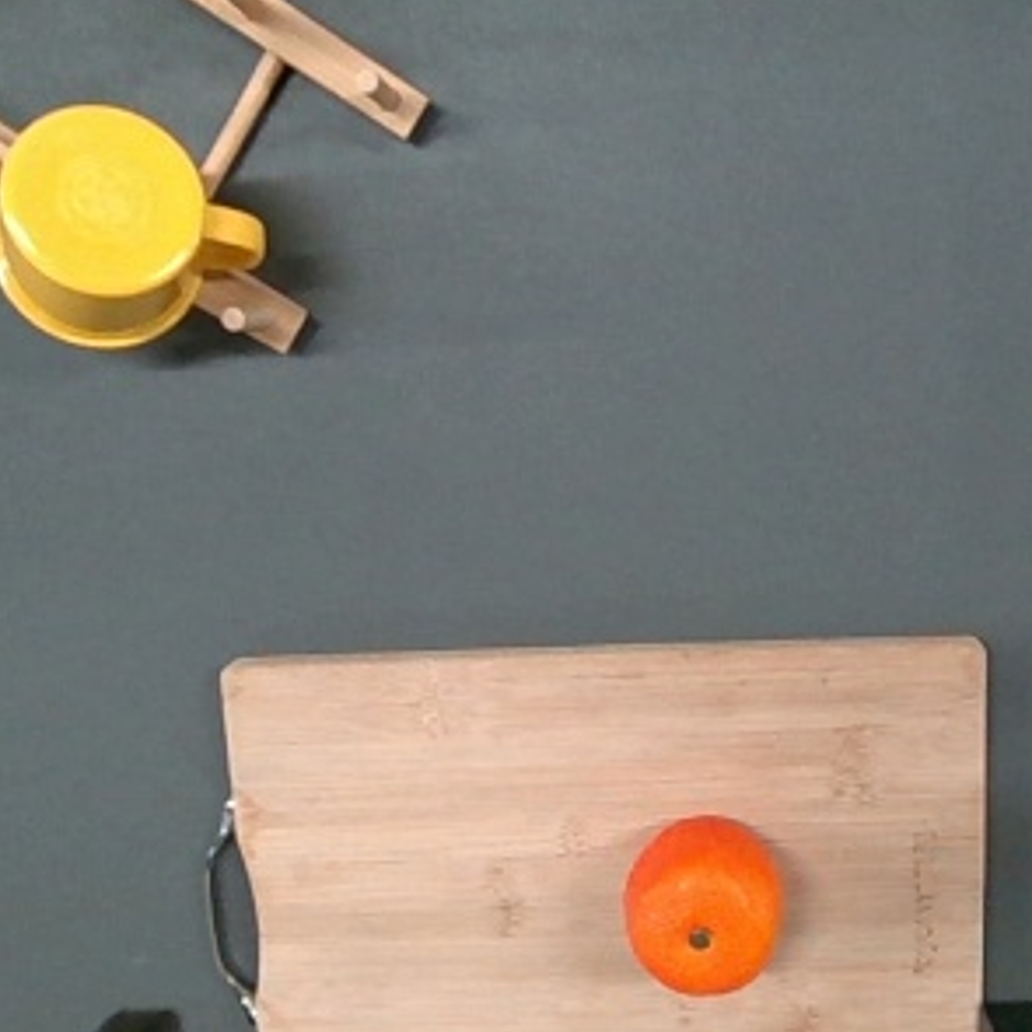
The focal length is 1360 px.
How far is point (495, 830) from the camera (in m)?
0.601
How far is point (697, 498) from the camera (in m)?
0.585
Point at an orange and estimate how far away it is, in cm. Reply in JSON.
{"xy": [704, 904], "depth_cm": 53.8}
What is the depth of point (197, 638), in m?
0.598
